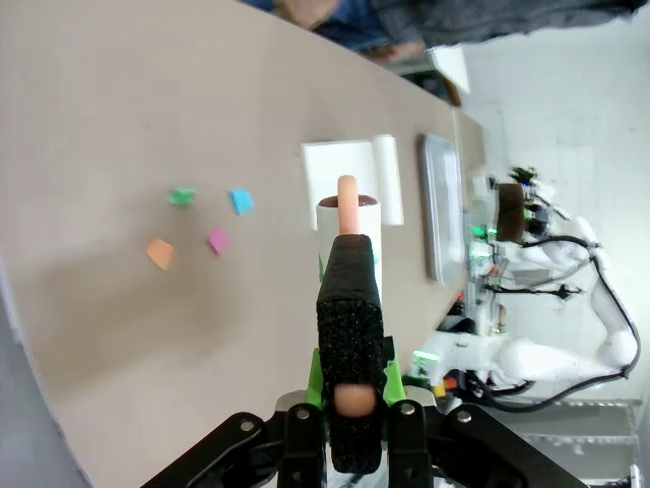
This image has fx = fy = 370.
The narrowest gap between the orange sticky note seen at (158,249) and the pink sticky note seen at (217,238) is 4.0cm.
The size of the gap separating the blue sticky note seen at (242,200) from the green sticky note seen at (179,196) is 4.4cm.
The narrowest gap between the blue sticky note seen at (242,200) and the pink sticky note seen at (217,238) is 2.6cm.
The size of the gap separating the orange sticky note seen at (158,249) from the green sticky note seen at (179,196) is 3.0cm.
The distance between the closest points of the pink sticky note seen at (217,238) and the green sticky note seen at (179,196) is 3.3cm.
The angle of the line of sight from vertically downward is 57°.
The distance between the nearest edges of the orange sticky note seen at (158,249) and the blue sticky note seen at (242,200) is 7.9cm.
